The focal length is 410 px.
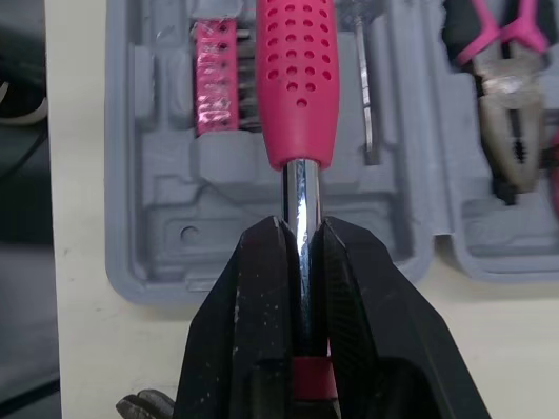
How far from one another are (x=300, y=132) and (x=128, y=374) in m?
0.121

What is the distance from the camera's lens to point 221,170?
0.155 metres

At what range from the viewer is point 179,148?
0.524 ft

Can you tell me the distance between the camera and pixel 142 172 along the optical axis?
0.159m

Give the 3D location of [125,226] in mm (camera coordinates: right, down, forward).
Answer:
(-56, 6, 148)

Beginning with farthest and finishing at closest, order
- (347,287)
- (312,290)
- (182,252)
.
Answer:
1. (182,252)
2. (312,290)
3. (347,287)

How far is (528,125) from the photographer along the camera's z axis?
0.545 feet

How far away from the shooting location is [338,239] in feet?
0.269

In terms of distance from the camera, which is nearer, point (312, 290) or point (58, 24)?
point (312, 290)

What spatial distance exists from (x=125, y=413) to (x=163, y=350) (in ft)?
0.148

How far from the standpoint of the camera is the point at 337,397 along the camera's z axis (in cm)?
7.6

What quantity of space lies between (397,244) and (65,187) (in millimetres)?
135

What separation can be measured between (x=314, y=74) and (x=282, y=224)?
39 millimetres

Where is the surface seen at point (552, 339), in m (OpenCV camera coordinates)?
(0.110, 0.052, 0.168)

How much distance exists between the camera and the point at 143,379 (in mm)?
161

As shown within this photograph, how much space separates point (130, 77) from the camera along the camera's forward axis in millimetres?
159

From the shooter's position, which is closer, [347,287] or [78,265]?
[347,287]

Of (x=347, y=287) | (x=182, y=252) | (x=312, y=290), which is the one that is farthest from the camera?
(x=182, y=252)

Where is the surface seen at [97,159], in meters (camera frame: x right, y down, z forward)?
(-0.076, -0.021, 0.168)

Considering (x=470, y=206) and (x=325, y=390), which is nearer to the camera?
(x=325, y=390)

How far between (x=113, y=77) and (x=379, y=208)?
4.56 inches

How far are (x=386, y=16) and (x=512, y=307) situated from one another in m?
0.128

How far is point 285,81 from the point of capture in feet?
0.330
